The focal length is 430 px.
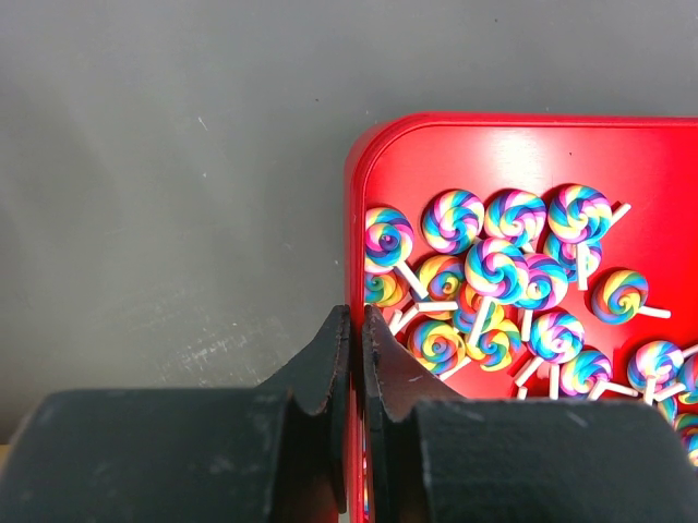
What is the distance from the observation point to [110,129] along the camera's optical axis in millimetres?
191

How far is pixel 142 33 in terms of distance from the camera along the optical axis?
186 mm

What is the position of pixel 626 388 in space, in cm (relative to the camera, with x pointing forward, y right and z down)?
(19.9, 12.8, 6.0)

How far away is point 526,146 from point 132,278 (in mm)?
186

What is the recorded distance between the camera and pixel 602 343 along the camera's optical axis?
194 mm

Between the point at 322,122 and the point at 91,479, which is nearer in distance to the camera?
the point at 91,479

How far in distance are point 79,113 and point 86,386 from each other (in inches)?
5.09

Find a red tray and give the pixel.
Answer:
(491, 123)

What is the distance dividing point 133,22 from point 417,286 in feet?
0.554

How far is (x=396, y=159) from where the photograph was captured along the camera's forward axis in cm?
16.7

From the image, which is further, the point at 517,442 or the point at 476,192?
the point at 476,192

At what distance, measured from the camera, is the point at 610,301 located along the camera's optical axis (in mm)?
184

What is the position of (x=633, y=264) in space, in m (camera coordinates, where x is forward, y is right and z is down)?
(0.188, 0.124, 0.001)

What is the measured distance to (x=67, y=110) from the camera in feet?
0.620

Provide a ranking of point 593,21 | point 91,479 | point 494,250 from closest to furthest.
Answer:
1. point 91,479
2. point 494,250
3. point 593,21

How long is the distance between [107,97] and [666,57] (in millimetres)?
257

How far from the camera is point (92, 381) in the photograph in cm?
20.7

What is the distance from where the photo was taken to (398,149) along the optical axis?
0.167m
